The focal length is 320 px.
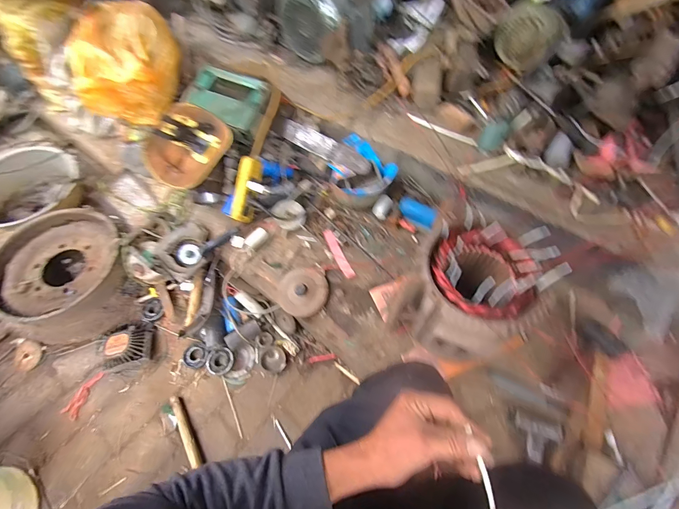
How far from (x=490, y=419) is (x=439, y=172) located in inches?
25.62

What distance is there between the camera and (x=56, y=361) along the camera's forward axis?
1046 millimetres

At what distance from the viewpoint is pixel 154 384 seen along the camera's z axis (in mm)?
983

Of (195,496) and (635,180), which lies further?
(635,180)

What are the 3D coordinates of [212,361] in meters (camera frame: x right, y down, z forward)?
(-0.393, 0.332, 0.994)

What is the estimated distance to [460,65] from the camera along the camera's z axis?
3.327 ft

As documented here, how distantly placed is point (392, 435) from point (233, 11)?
1.596m

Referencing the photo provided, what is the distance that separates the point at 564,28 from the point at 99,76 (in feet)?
4.615

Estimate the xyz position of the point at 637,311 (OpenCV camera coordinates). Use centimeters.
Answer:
(72.9, 14.1, 79.1)

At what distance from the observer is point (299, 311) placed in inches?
36.61

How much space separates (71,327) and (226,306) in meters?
0.514

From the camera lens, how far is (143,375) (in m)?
1.005

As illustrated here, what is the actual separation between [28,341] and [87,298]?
295 mm

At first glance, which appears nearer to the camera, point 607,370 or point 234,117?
point 607,370

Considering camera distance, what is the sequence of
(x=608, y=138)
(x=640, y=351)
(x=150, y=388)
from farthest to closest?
(x=150, y=388)
(x=608, y=138)
(x=640, y=351)

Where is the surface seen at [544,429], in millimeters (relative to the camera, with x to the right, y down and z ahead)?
(441, 378, 696)

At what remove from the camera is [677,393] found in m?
0.738

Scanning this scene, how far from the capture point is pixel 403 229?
3.372ft

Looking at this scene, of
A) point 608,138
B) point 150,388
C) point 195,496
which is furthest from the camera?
point 150,388

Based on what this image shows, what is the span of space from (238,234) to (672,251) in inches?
44.65

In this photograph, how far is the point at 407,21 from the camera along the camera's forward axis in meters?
1.127

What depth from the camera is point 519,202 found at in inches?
33.58
